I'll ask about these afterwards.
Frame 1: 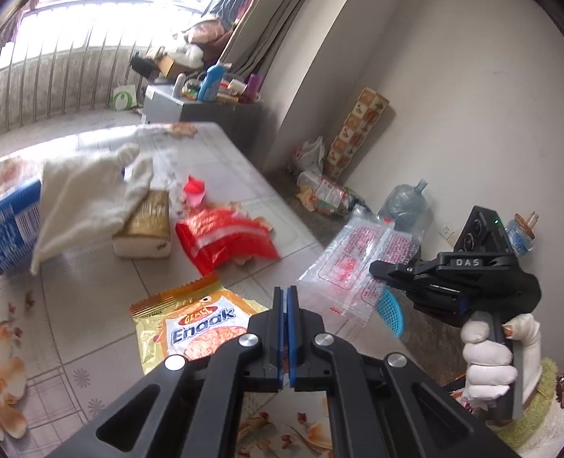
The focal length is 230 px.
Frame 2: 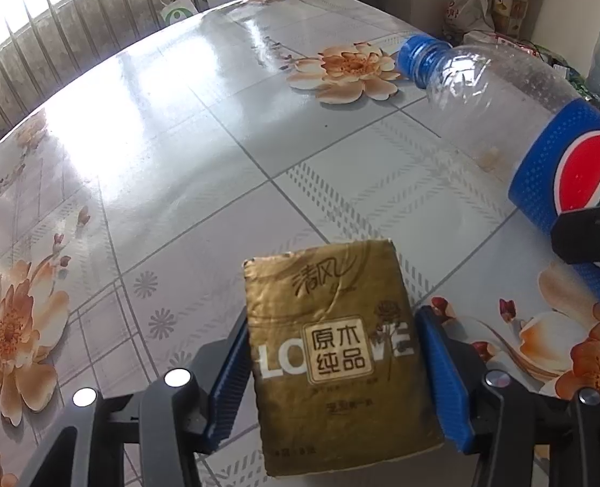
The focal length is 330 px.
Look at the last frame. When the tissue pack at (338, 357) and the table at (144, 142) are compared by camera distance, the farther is the table.
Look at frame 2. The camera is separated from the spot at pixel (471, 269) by 5.1 inches.
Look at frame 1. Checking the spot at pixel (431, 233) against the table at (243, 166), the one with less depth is the table at (243, 166).
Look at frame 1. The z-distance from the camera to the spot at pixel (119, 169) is 7.0 inches.
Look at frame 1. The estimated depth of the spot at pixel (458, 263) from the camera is 5.5 inches.
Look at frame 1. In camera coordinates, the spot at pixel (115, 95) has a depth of 53.0 inches.
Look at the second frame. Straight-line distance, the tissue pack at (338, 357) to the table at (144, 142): 8.1 inches.
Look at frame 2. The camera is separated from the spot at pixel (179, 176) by 7.4 inches.
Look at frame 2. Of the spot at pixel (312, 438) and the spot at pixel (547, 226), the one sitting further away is the spot at pixel (547, 226).
